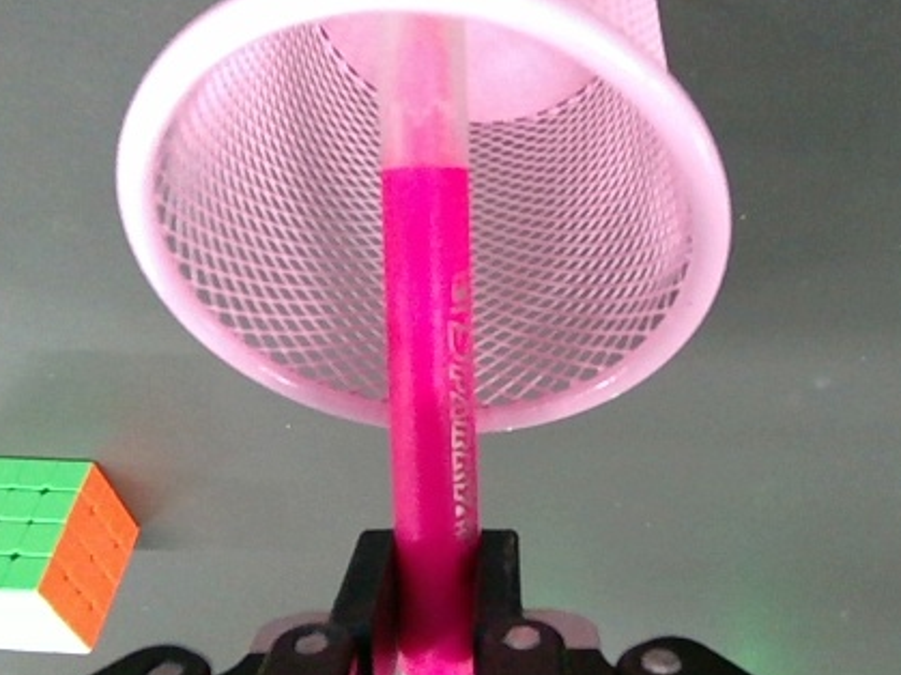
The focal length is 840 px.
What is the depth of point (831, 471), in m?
0.33
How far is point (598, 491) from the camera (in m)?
0.35
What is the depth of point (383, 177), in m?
0.13
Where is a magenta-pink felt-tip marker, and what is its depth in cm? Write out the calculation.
Position in the image: (431, 420)
Endpoints: (388, 363), (476, 360)
Apparent span = sqrt((476 - 388)**2 + (363 - 360)**2) = 88 px
Real span ~ 1.5 cm
Depth = focal length * real span / apparent span = 840 * 1.5 / 88 = 14.3 cm
